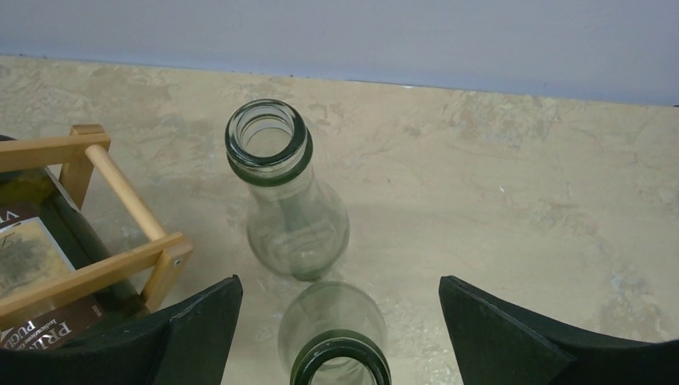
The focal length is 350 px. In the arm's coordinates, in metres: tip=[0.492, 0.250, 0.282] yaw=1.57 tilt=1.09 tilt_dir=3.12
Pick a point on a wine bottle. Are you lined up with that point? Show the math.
Wine bottle: at (50, 242)
Spot straight below the gripper: (332, 311)
Gap right in the picture ≈ -0.185 m
Gap up in the picture ≈ 0.034 m
Picture right, in the arm's axes = (cos(yaw), sin(yaw)) = (cos(1.57), sin(1.57)) = (0.001, 1.000)
Picture up, in the arm's axes = (-sin(yaw), cos(yaw)) = (-1.000, 0.001)
Move = gap right × picture right + gap up × picture up = -0.185 × (0.001, 1.000) + 0.034 × (-1.000, 0.001) = (-0.034, -0.185) m
Target = tip + move = (0.492, 0.250) + (-0.034, -0.185) = (0.458, 0.065) m
Length of the move = √((-0.034)² + (-0.185)²) = 0.188 m
Lined up (within 0.02 m)? 0.188 ≥ 0.02, so no
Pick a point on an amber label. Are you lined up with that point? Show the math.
Amber label: at (34, 261)
Spot straight below the gripper: (332, 311)
Gap right in the picture ≈ -0.186 m
Gap up in the picture ≈ 0.021 m
Picture right, in the arm's axes = (cos(yaw), sin(yaw)) = (cos(1.57), sin(1.57)) = (0.001, 1.000)
Picture up, in the arm's axes = (-sin(yaw), cos(yaw)) = (-1.000, 0.001)
Move = gap right × picture right + gap up × picture up = -0.186 × (0.001, 1.000) + 0.021 × (-1.000, 0.001) = (-0.021, -0.186) m
Target = tip + move = (0.492, 0.250) + (-0.021, -0.186) = (0.471, 0.064) m
Length of the move = √((-0.021)² + (-0.186)²) = 0.187 m
Lined up (within 0.02 m)? 0.187 ≥ 0.02, so no
